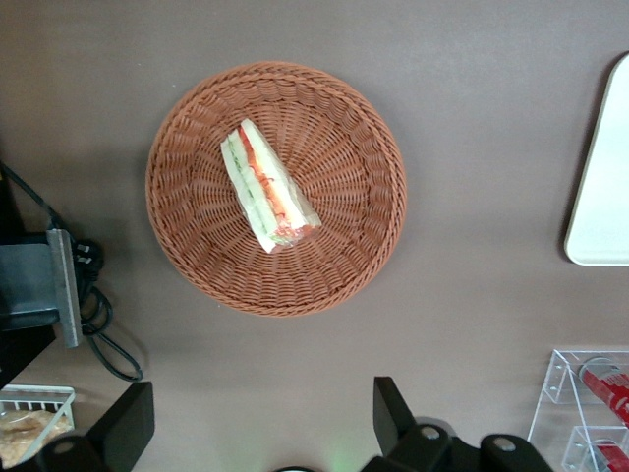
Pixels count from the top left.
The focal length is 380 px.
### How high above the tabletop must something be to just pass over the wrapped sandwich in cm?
Its top is 12.7 centimeters up.

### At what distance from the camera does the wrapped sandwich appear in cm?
I'd say 37.3 centimeters.

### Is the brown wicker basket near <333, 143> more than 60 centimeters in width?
no

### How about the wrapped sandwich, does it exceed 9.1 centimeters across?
no

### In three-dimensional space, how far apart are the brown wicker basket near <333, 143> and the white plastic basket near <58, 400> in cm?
55.9 centimeters

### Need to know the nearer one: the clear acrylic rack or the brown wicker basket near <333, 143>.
The brown wicker basket is nearer the lens.

